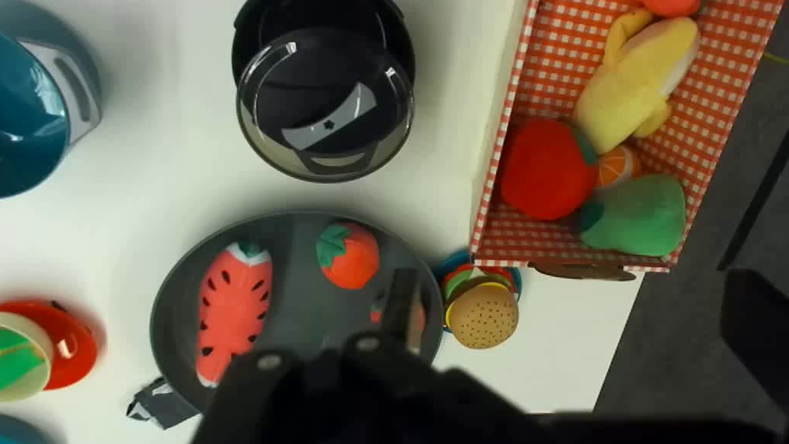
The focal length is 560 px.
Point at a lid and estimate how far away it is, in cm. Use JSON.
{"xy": [326, 90], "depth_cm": 35.1}
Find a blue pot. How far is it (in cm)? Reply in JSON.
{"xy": [26, 36], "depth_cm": 32.5}
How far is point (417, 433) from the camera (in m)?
0.09
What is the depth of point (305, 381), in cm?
11.0
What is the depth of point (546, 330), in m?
0.62
